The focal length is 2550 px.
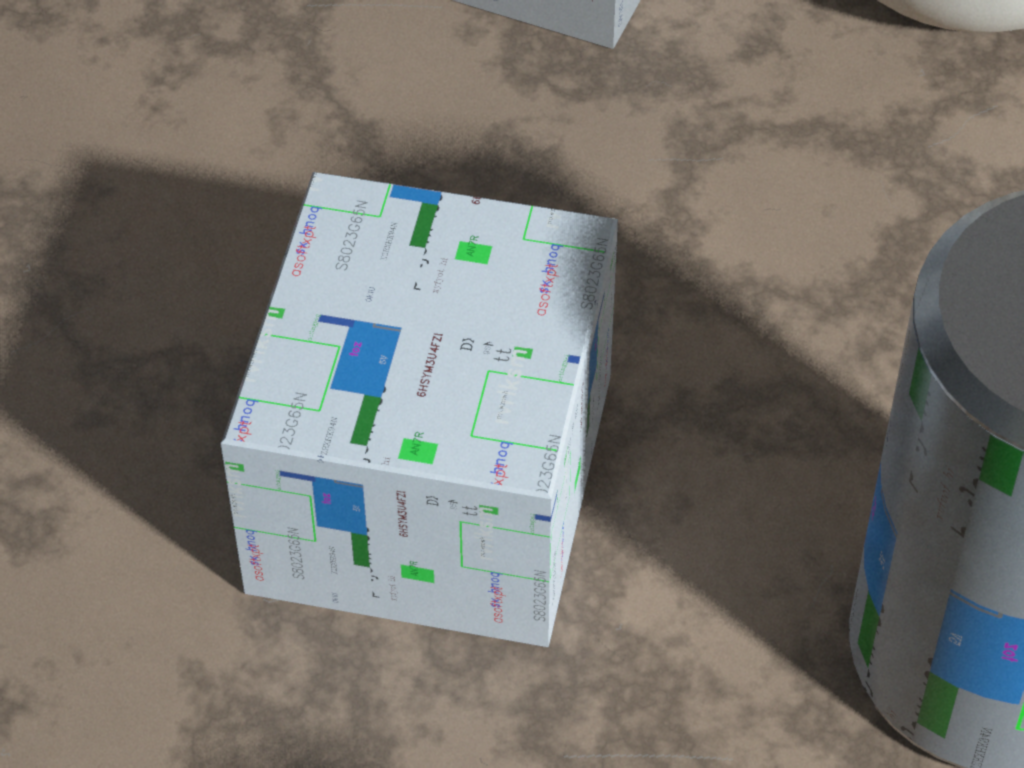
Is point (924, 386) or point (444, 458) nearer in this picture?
point (924, 386)

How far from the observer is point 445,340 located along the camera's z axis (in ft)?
1.77

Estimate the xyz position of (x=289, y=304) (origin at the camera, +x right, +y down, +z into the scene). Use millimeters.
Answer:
(-48, -17, 545)

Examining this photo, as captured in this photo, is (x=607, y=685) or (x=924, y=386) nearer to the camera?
(x=924, y=386)

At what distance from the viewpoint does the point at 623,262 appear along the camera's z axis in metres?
0.63

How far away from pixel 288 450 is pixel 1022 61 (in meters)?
0.25

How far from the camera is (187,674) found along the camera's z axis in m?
0.56

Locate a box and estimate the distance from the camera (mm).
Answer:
[423,407], 528 mm

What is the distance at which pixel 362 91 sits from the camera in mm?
664

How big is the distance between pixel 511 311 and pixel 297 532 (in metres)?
0.07

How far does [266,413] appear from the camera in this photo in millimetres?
528

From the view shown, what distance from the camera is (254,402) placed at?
1.736 ft

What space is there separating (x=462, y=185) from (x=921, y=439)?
0.656ft

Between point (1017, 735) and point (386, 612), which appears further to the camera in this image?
point (386, 612)

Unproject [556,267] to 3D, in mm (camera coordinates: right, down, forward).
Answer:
(10, -25, 551)

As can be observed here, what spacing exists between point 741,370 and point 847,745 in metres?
0.10

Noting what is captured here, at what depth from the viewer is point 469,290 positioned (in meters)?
0.55

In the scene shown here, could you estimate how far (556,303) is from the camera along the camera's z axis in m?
0.55
